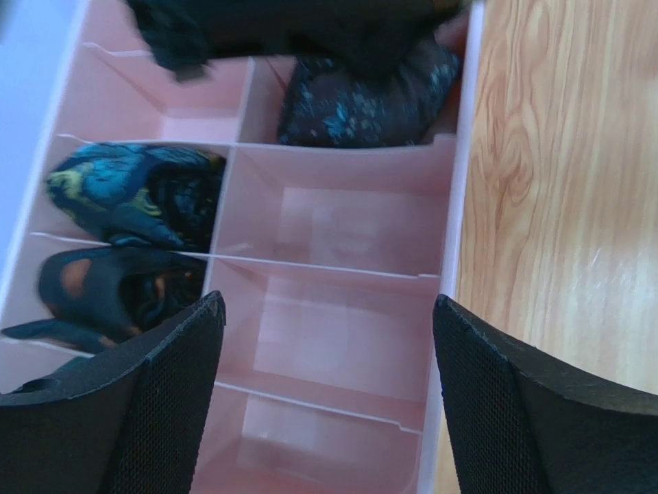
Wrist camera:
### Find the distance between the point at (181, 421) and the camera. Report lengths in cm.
10.7cm

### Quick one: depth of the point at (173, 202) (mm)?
231mm

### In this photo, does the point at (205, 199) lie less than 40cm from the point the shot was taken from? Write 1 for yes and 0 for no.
1

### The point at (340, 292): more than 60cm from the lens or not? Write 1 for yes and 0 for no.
0

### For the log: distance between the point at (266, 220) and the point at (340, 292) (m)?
0.063m

